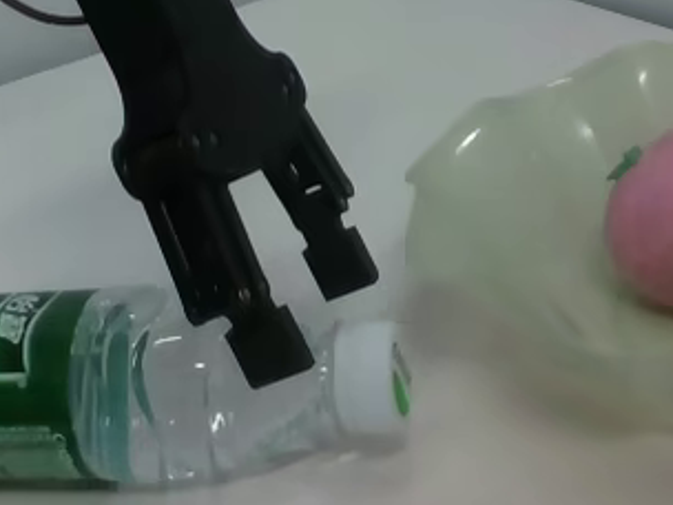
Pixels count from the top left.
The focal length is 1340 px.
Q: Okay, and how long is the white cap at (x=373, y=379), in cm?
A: 3 cm
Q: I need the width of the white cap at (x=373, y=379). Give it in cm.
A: 2 cm
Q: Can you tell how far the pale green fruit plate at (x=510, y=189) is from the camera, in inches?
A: 19 in
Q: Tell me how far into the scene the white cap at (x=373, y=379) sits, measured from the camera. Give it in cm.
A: 41 cm
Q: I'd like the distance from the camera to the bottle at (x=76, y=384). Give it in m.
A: 0.40 m
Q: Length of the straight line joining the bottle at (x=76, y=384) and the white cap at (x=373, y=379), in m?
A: 0.09 m
